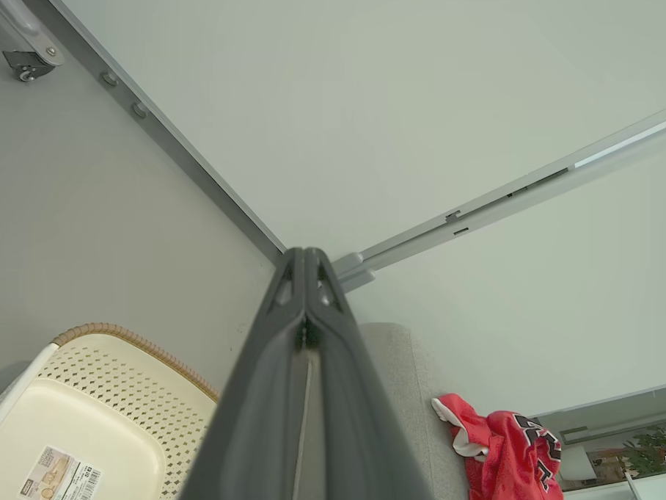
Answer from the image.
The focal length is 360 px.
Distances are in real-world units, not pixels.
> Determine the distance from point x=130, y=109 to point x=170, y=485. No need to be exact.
Around 29 inches
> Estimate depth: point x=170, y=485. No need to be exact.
Around 19 inches
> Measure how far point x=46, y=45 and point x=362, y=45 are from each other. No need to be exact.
Around 21 inches
